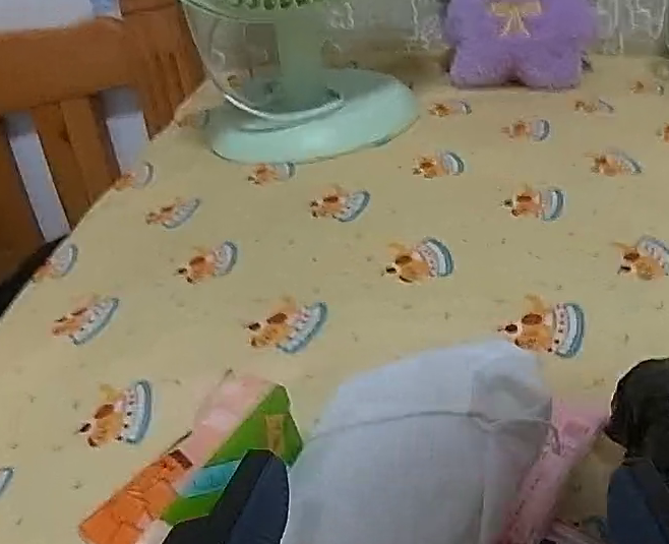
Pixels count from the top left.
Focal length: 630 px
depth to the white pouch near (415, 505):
0.139 meters
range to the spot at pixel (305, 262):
0.334 meters
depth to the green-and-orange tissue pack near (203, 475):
0.156 meters
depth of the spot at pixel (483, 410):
0.148 meters
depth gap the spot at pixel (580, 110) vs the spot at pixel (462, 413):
0.317 meters
